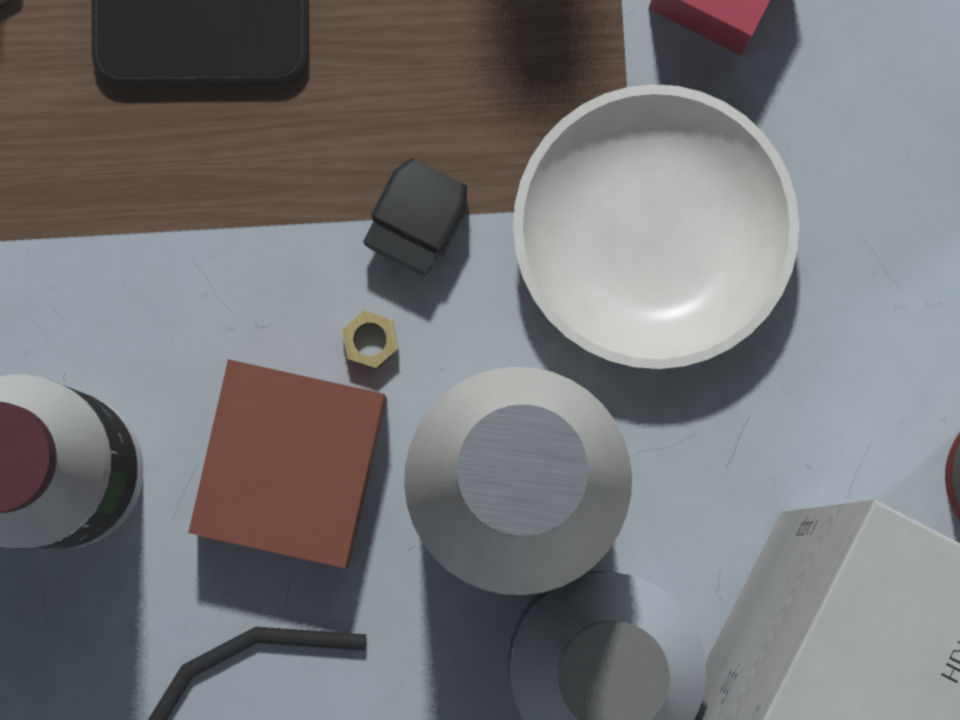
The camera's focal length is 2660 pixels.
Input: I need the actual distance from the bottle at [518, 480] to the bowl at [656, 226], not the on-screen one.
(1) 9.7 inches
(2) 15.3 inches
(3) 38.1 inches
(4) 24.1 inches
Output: 1
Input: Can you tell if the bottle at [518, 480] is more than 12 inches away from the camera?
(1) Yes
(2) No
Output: 1
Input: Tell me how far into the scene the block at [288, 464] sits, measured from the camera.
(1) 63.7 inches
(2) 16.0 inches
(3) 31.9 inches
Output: 3
